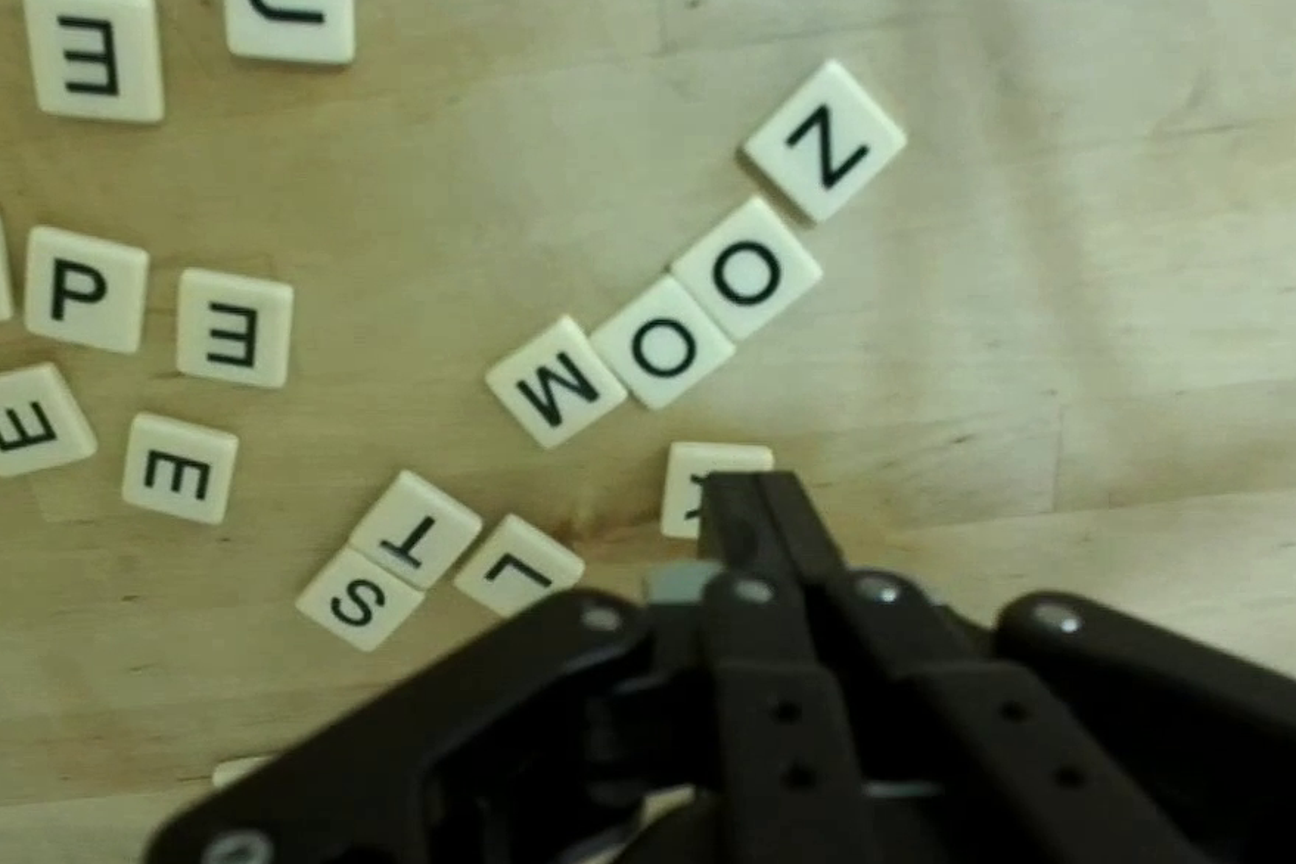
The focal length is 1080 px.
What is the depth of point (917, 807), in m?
0.095
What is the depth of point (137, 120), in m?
0.168
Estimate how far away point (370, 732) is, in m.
0.101
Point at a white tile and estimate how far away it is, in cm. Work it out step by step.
Position in the image: (820, 148)
Opposite edges: (785, 102), (866, 183)
Span in pixels = √((866 − 785)² + (183 − 102)²) = 115 px
Real span ≈ 1.9 cm
Distance from the camera = focal length × real span / span in pixels = 1080 × 1.9 / 115 = 17.8 cm
